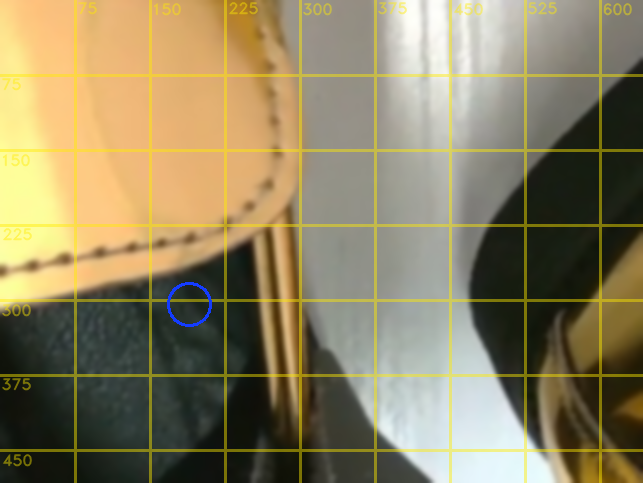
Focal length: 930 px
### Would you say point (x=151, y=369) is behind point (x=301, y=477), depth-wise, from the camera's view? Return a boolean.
true

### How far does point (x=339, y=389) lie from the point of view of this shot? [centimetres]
The scene depth at point (x=339, y=389) is 12.3 cm.

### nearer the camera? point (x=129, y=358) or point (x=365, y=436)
Checking point (x=129, y=358) against point (x=365, y=436), the one with less depth is point (x=365, y=436).

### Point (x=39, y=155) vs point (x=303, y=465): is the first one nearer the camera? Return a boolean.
true

